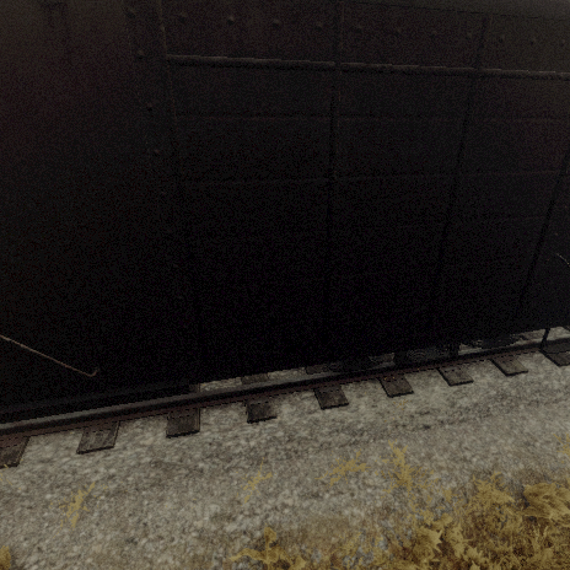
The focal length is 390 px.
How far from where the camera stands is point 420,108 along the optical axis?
352 cm

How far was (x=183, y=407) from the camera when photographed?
5.55 metres

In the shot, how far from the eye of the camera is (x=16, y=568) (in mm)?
4018

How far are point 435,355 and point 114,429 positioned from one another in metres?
4.56

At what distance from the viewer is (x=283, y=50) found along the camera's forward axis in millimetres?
3137

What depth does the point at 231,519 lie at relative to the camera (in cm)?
433

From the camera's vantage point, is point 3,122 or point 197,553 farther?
point 197,553

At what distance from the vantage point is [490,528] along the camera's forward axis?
14.0ft

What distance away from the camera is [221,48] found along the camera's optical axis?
3.06 metres

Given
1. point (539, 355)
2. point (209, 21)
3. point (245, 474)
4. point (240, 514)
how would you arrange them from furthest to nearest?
point (539, 355) > point (245, 474) > point (240, 514) > point (209, 21)

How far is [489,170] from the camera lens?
12.9 ft

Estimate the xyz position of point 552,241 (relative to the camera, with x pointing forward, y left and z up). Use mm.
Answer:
(4502, -3257, 524)

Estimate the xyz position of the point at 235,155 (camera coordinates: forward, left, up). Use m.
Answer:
(3.42, 0.40, 1.09)

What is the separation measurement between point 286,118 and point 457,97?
161 cm

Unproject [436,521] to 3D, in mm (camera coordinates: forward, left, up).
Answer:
(4312, -1769, -2743)

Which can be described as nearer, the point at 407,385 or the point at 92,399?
the point at 92,399

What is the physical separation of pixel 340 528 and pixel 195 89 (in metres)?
4.54

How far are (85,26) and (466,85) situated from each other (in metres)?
3.06

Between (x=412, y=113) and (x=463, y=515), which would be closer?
(x=412, y=113)

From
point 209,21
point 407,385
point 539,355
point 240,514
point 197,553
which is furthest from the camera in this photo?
point 539,355

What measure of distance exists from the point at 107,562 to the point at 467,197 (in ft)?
17.1

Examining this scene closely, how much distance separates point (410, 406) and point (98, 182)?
4.75 meters

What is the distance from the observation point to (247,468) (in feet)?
16.0
